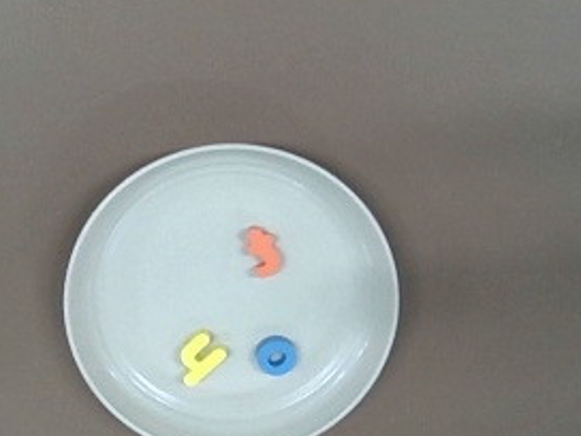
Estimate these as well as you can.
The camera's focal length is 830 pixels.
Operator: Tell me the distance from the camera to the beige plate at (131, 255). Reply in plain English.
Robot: 49.3 centimeters.
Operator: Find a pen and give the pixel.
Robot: I can't tell, because I don't see any pen.
